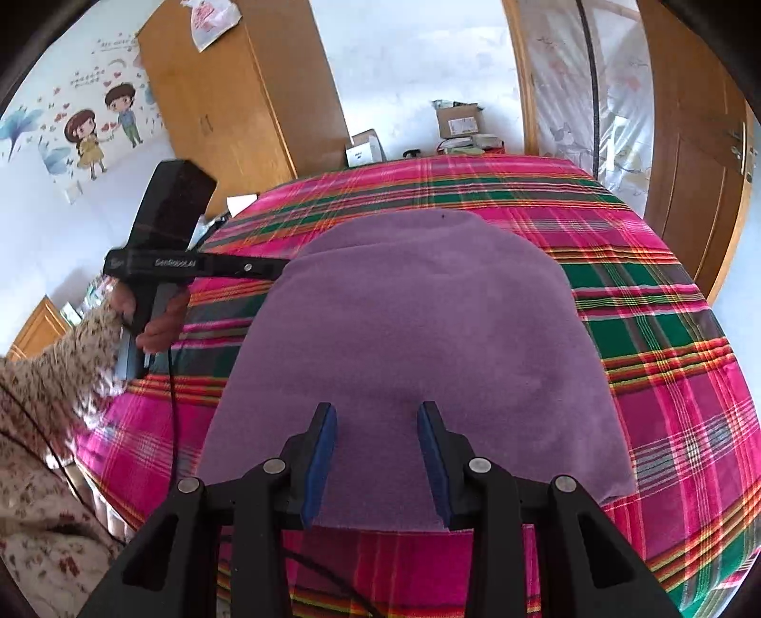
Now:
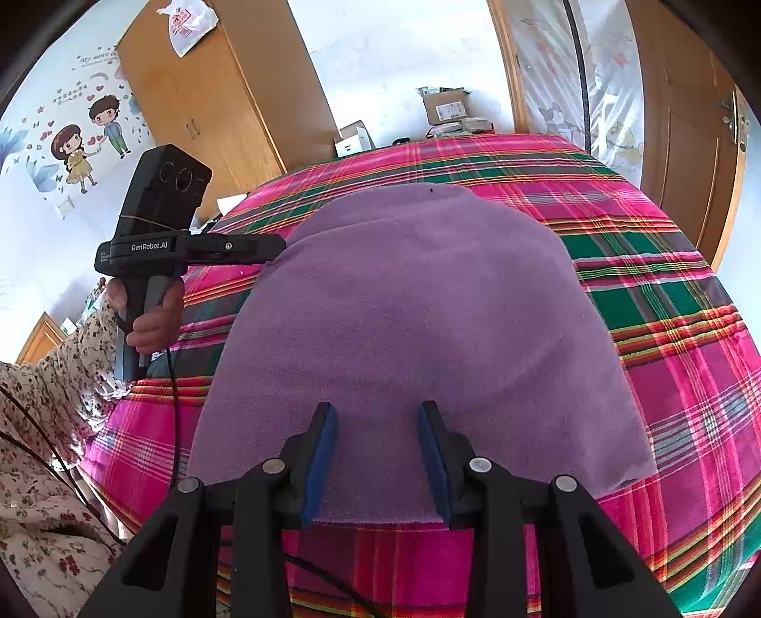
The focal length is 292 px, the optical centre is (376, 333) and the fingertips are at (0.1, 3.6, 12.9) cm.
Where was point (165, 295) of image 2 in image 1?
[173, 300]
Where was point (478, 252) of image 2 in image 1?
[483, 276]
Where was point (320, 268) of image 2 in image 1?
[330, 282]
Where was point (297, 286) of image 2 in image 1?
[307, 298]
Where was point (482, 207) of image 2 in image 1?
[489, 232]
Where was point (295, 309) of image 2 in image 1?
[303, 319]
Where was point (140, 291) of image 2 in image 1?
[149, 297]
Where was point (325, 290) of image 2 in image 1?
[334, 302]
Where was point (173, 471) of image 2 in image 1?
[173, 467]
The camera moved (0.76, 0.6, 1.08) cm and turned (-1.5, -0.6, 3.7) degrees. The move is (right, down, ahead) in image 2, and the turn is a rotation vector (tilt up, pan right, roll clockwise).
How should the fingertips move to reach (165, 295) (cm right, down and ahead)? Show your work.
Same point in image 1: (173, 300)
Lens distortion: too large to triangulate
Estimated depth ≈ 19.6 cm
Right of the camera ≈ -17.7 cm
Down from the camera ≈ -3.2 cm
Offset = (right, down, depth) - fingertips = (-17.7, -3.2, 19.6) - (0.1, 3.6, 12.9) = (-17.8, -6.8, 6.7) cm
Between the fingers? no
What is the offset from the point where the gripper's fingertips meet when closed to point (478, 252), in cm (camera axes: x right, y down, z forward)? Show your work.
Same point in image 1: (483, 276)
Lens distortion: too large to triangulate
Estimated depth ≈ 16.2 cm
Right of the camera ≈ 6.0 cm
Down from the camera ≈ -4.8 cm
Offset = (right, down, depth) - fingertips = (6.0, -4.8, 16.2) - (0.1, 3.6, 12.9) = (5.9, -8.4, 3.3) cm
Between the fingers? no
